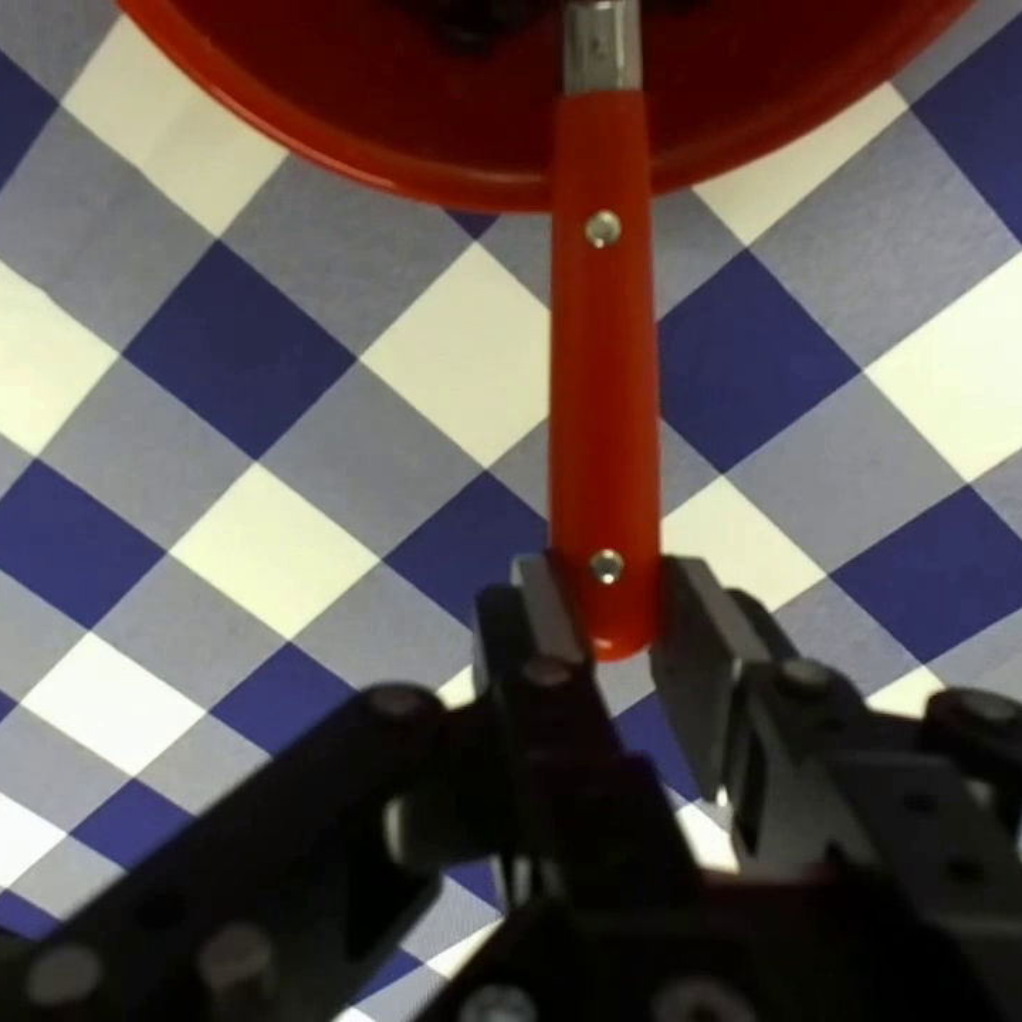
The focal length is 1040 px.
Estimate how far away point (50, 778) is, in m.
0.342
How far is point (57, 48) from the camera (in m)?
0.220
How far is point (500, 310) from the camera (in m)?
0.243
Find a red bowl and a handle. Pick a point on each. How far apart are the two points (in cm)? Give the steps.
Red bowl: at (412, 115), depth ≈ 18.2 cm
Handle: at (602, 288), depth ≈ 16.0 cm
Difference across the image ≈ 4.6 cm
Depth difference = 18.2 − 16.0 = 2.2 cm
Distance = √(difference across the image² + depth difference²) = √(4.6² + 2.2²) = 5.1 cm
